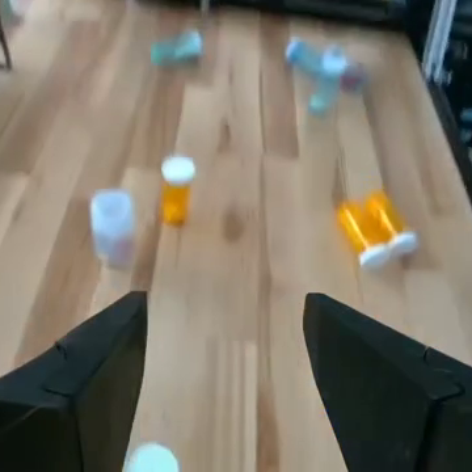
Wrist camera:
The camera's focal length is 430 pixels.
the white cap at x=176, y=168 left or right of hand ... Left
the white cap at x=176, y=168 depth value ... 34.1 centimeters
